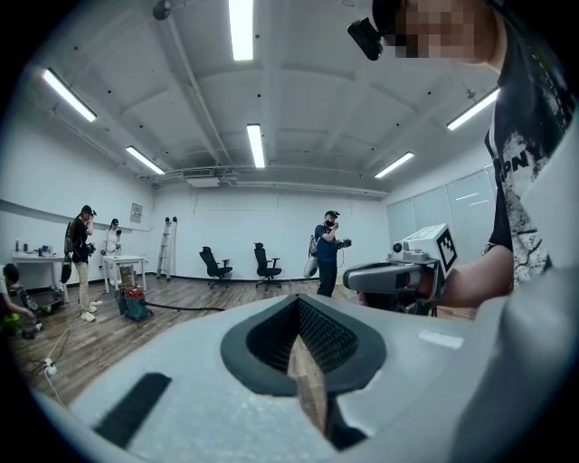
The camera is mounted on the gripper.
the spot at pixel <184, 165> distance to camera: 3.1 m
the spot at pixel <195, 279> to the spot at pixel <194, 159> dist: 3.4 m
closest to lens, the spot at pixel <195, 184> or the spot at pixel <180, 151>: the spot at pixel <180, 151>
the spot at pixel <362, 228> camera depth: 4.3 m
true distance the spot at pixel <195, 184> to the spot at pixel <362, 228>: 5.3 m
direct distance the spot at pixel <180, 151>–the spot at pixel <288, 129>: 2.8 m
